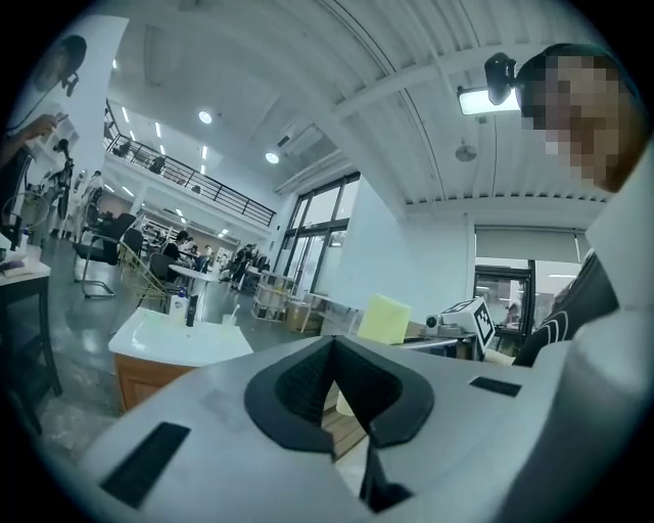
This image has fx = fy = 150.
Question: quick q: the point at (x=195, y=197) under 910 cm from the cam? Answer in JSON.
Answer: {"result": true}

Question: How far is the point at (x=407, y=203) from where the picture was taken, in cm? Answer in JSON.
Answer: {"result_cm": 245.6}

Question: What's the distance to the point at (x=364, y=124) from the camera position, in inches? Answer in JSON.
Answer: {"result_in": 53.7}

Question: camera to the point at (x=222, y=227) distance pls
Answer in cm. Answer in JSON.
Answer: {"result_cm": 520.5}

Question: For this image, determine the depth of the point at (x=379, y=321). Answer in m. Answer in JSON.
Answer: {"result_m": 0.151}

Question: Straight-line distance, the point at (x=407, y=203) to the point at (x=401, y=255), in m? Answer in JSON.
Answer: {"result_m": 0.945}

